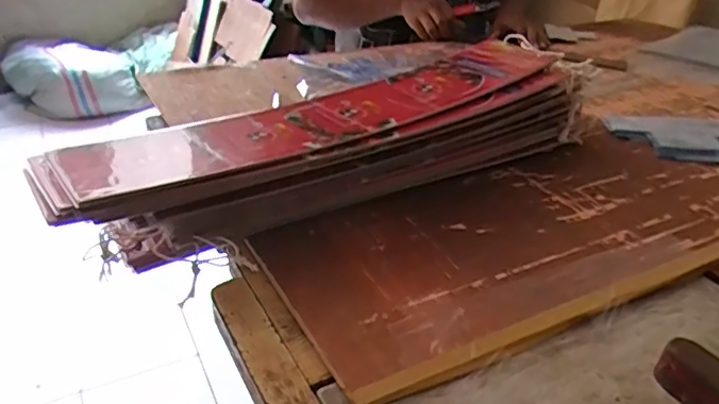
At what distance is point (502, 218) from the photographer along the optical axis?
64.9 cm

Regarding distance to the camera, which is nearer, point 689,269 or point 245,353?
point 245,353

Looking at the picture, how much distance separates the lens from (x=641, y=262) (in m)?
0.59

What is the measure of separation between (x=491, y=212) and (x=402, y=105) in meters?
0.15

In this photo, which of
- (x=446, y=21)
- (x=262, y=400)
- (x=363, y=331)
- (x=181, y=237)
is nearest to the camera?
(x=262, y=400)

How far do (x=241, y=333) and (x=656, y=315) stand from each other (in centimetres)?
36.7

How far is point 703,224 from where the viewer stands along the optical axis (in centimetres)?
64.9

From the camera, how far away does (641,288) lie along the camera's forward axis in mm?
560

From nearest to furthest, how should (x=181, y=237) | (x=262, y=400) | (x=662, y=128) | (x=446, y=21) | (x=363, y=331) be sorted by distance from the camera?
(x=262, y=400) < (x=363, y=331) < (x=181, y=237) < (x=662, y=128) < (x=446, y=21)

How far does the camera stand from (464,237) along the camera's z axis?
2.021ft

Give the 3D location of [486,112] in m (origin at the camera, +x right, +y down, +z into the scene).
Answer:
(0.147, -0.104, 0.688)

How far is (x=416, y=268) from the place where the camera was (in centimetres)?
56.5

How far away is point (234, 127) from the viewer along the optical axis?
0.59m

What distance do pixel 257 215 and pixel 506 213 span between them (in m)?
0.28

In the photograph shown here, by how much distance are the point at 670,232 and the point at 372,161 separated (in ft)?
1.07

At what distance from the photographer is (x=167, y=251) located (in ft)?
1.84

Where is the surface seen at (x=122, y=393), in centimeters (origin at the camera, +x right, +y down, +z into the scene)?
(-63.8, 51.8, 160.7)

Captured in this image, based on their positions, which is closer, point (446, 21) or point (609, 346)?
point (609, 346)

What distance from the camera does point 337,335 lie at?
489 mm

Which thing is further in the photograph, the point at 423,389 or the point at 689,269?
the point at 689,269

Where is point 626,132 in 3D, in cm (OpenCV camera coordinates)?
(38.6, -10.0, 85.9)

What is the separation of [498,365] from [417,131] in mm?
260

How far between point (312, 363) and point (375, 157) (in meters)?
0.23
